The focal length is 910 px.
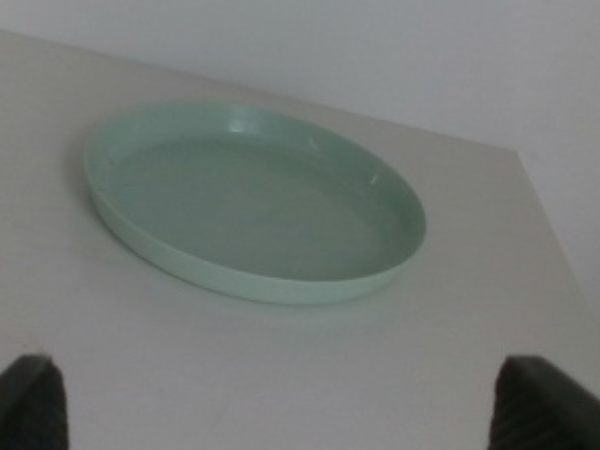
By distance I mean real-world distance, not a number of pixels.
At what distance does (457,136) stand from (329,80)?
0.337ft

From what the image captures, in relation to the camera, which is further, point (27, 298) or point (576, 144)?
point (576, 144)

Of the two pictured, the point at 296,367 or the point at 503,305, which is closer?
the point at 296,367

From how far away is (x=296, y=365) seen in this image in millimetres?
394

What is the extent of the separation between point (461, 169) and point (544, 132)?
3.53 inches

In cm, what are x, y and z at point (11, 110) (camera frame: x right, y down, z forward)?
(-17.2, -6.8, 53.1)

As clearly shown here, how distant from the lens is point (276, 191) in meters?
0.526

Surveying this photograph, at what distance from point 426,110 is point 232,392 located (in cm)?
35.3

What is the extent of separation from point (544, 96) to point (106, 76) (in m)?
0.308

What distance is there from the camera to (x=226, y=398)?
0.366 meters

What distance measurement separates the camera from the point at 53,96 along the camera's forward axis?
0.563 metres

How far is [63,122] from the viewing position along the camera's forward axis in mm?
536

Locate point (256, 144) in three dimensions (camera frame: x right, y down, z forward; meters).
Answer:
(-0.027, -0.050, 0.570)

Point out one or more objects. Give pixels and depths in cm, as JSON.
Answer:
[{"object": "mint green bowl", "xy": [254, 203], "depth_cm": 50.7}]

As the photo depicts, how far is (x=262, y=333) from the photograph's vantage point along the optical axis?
0.408 m

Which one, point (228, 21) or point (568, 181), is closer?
point (228, 21)

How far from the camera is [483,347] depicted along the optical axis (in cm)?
44.4

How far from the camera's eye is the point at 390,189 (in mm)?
537
